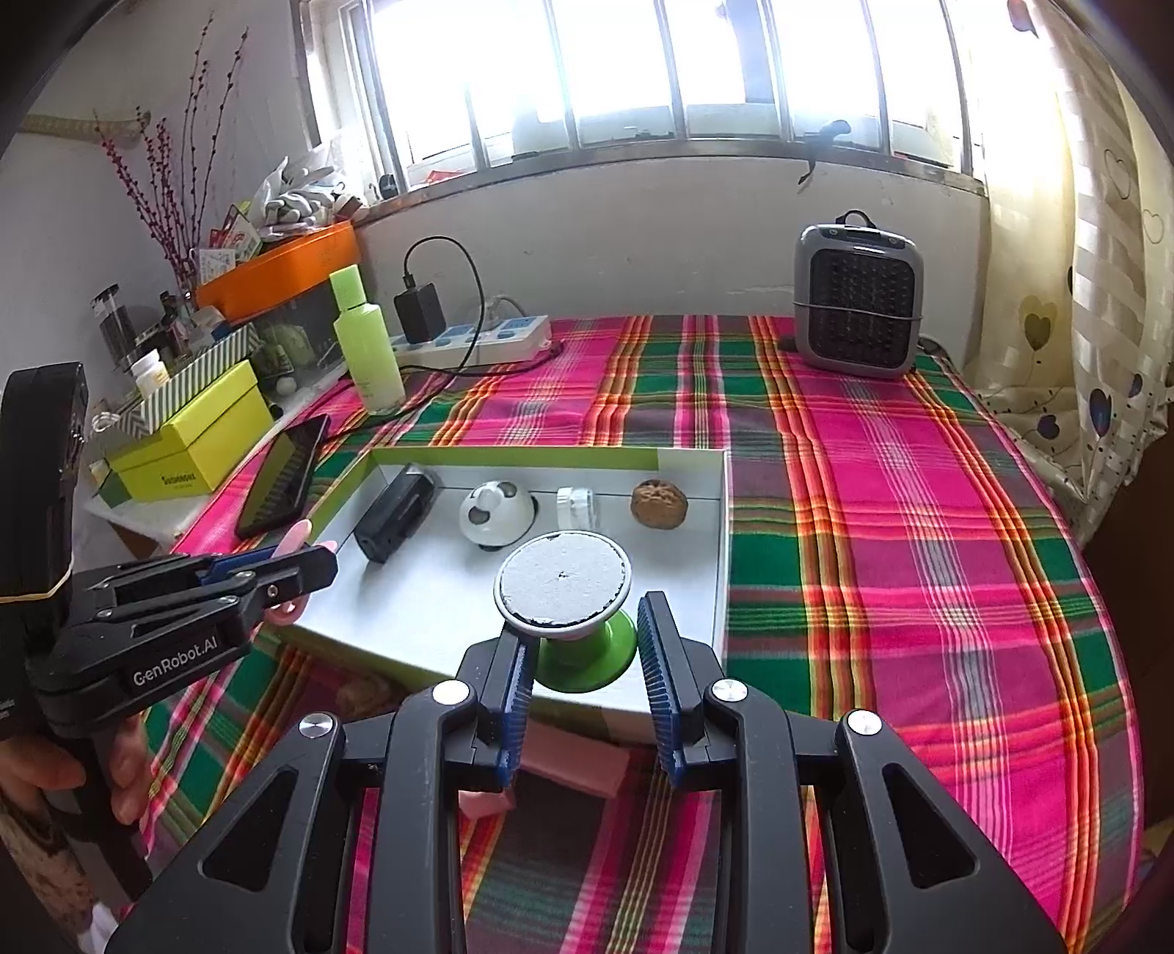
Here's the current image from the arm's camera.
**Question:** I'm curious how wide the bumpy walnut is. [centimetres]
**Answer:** 2.9 cm

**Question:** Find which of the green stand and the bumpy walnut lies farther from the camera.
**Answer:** the bumpy walnut

